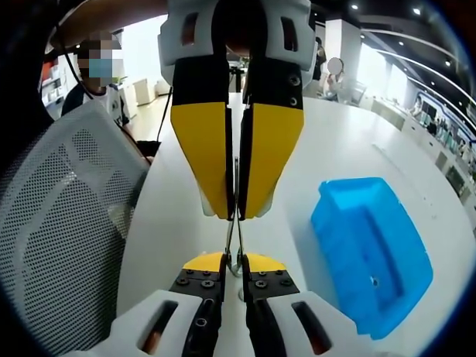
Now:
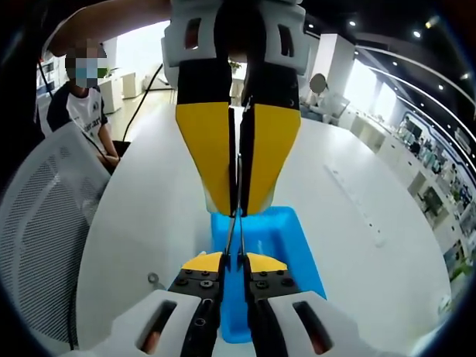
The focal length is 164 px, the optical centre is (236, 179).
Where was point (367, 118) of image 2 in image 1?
[384, 102]
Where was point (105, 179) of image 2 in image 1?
[143, 171]
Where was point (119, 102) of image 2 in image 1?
[134, 109]
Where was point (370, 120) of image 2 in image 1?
[386, 103]
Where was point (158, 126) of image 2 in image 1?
hidden
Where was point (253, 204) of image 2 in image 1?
moved
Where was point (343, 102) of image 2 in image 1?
[359, 88]
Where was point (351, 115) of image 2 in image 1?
[369, 100]
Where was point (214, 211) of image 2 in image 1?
moved
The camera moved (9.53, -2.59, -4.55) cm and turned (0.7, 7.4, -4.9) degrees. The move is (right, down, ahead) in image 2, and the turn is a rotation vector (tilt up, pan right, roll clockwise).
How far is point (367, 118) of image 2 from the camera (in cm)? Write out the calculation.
Same point in image 1: (384, 102)
Lens distortion: too large to triangulate
Depth by eye ≈ 210.0 cm
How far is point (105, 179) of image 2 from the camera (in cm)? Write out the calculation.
Same point in image 1: (143, 171)
Lens distortion: too large to triangulate
Depth by eye ≈ 27.1 cm
